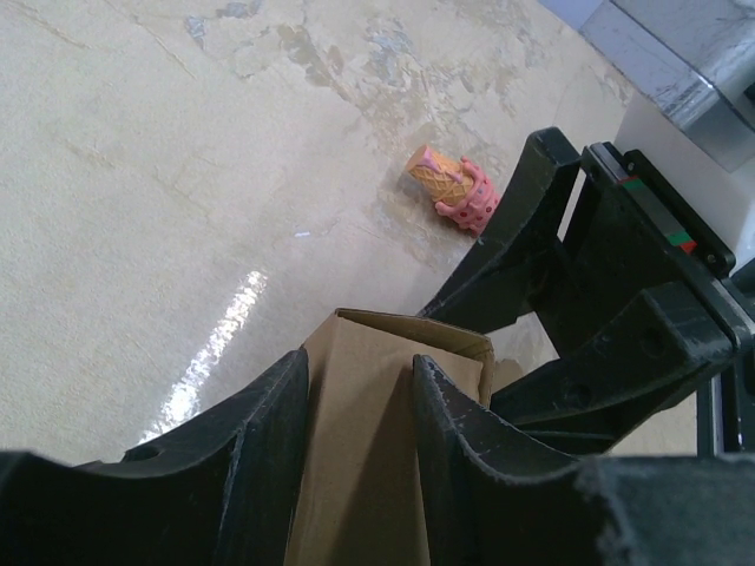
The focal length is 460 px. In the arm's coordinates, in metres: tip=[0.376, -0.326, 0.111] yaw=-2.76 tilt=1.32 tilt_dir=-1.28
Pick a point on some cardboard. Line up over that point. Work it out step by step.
Cardboard: pixel (360, 515)
Where the gripper would land: (359, 362)
Error right in the image ≈ 0.001 m
Error up in the image ≈ -0.044 m
Image right, in the arm's axes = (cos(yaw), sin(yaw)) = (cos(-2.76), sin(-2.76)) = (-0.928, -0.372)
Image up, in the arm's axes = (-sin(yaw), cos(yaw)) = (0.372, -0.928)
Move = error right × image right + error up × image up = 0.001 × (-0.928, -0.372) + (-0.044) × (0.372, -0.928) = (-0.017, 0.040) m
Goal = tip + move = (0.376, -0.326) + (-0.017, 0.040) = (0.359, -0.286) m
Distance to move = √((-0.017)² + 0.040²) = 0.043 m
Lined up already (within 0.02 m)? 0.043 ≥ 0.02, so no
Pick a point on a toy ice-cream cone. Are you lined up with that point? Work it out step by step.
Toy ice-cream cone: pixel (446, 182)
Where the gripper would land: (359, 362)
Error right in the image ≈ 0.077 m
Error up in the image ≈ 0.146 m
Image right, in the arm's axes = (cos(yaw), sin(yaw)) = (cos(-2.76), sin(-2.76)) = (-0.928, -0.372)
Image up, in the arm's axes = (-sin(yaw), cos(yaw)) = (0.372, -0.928)
Move = error right × image right + error up × image up = 0.077 × (-0.928, -0.372) + 0.146 × (0.372, -0.928) = (-0.017, -0.164) m
Goal = tip + move = (0.376, -0.326) + (-0.017, -0.164) = (0.359, -0.490) m
Distance to move = √((-0.017)² + (-0.164)²) = 0.165 m
Lined up (within 0.02 m)? 0.165 ≥ 0.02, so no
